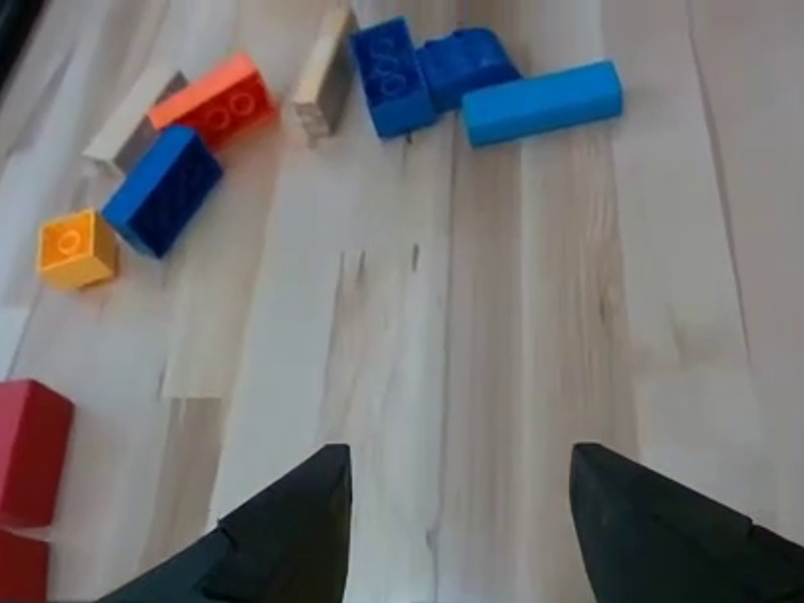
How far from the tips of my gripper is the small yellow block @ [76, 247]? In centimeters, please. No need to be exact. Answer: 30 centimeters.
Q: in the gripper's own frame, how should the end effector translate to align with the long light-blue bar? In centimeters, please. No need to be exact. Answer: 6 centimeters to the right, then 7 centimeters up.
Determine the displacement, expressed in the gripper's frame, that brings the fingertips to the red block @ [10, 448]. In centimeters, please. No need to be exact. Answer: 18 centimeters to the left, then 7 centimeters down, then 15 centimeters forward.
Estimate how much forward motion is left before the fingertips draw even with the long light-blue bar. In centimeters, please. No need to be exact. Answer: 24 centimeters.
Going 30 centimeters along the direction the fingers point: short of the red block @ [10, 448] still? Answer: Nope.
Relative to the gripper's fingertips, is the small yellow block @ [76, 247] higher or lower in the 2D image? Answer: Higher.
